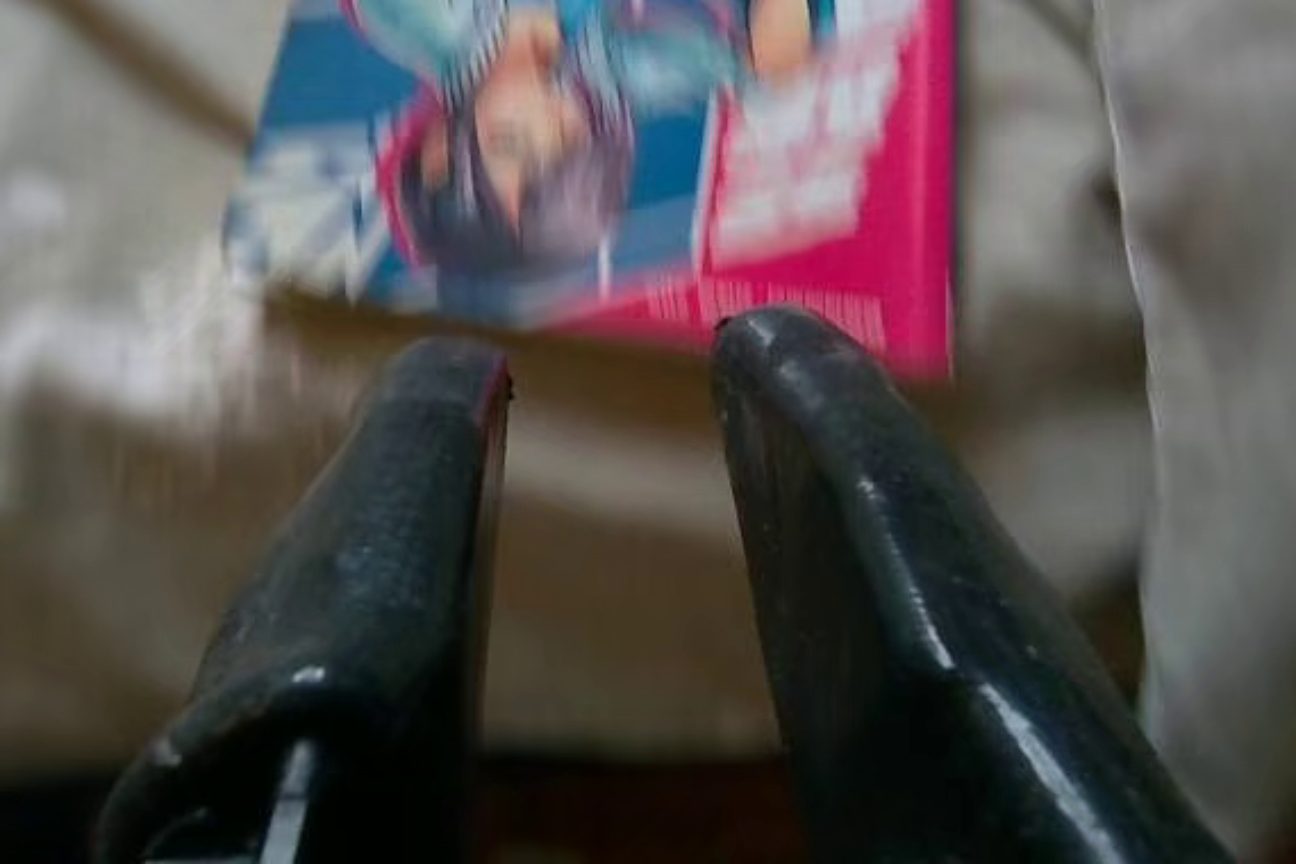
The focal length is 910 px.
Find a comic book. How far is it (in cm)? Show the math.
Position in the image: (610, 80)
Opposite edges: (273, 73), (951, 73)
Size in pixels = 951 - 273 = 678 px
Actual size ≈ 15.0 cm
Distance = focal length × actual size / size in pixels = 910 × 15.0 / 678 = 20.1 cm
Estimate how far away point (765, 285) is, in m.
0.181
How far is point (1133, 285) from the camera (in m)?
0.173
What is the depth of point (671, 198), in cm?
19.0
